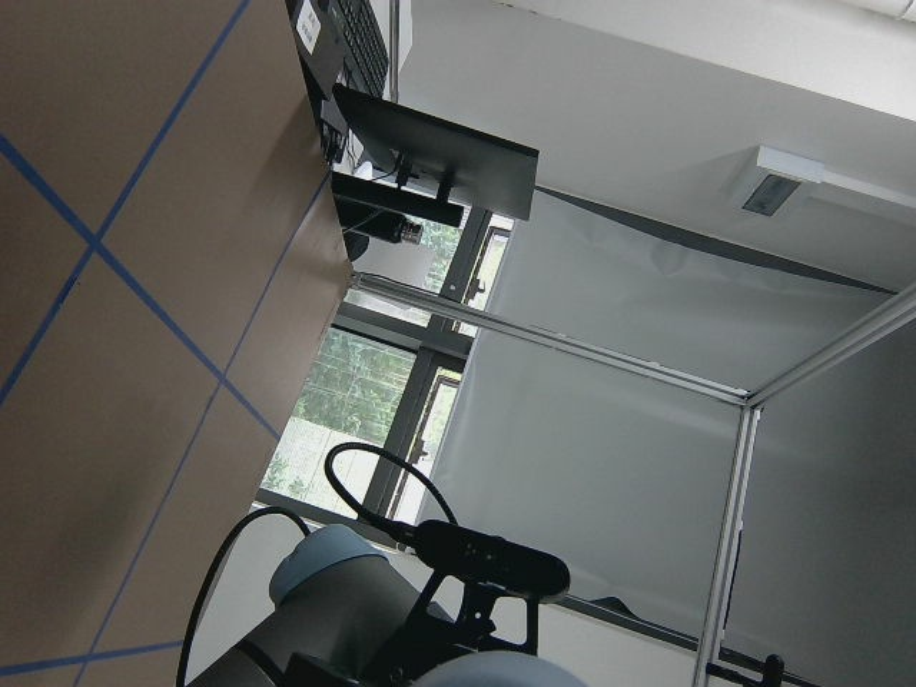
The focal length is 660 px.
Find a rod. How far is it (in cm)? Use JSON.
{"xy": [377, 285], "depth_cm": 146.6}
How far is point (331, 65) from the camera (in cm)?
110.8
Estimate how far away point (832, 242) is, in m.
2.76
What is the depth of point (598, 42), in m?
2.20
